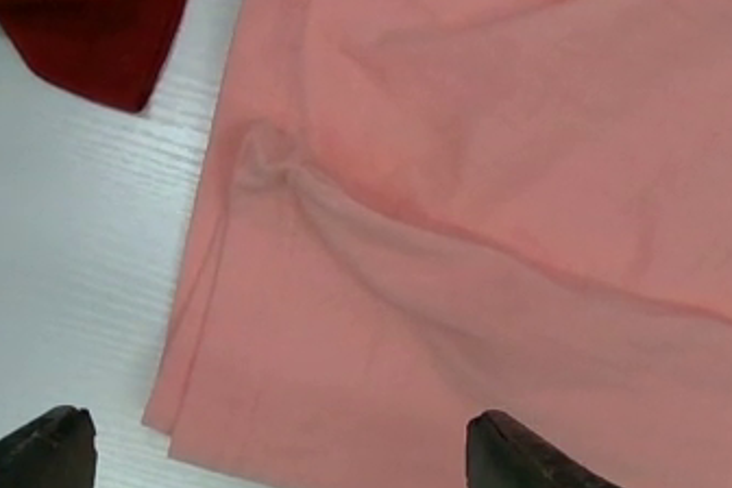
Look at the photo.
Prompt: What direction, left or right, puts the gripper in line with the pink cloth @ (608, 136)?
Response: right

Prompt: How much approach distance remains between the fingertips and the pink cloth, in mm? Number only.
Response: 158

